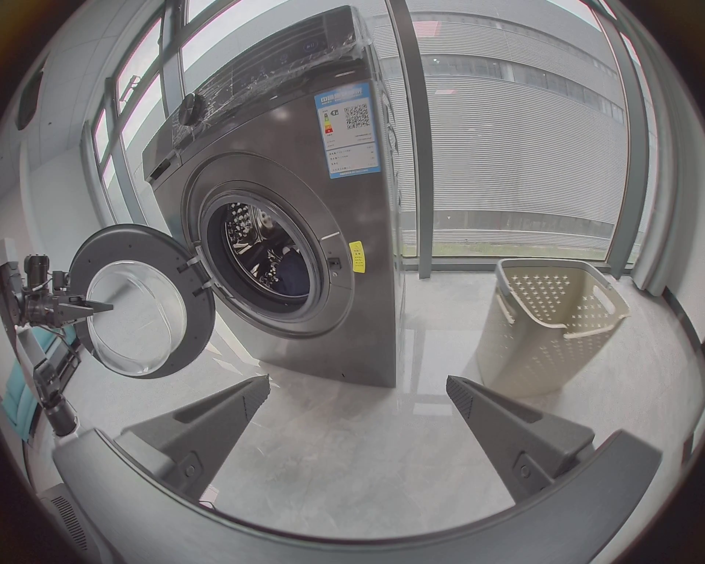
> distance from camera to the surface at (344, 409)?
About 523 millimetres.
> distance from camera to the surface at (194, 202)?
About 316 millimetres.
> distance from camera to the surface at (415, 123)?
About 604 millimetres.
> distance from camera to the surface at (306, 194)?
About 254 millimetres.
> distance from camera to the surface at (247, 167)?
About 247 millimetres.
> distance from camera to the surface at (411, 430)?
About 436 millimetres.
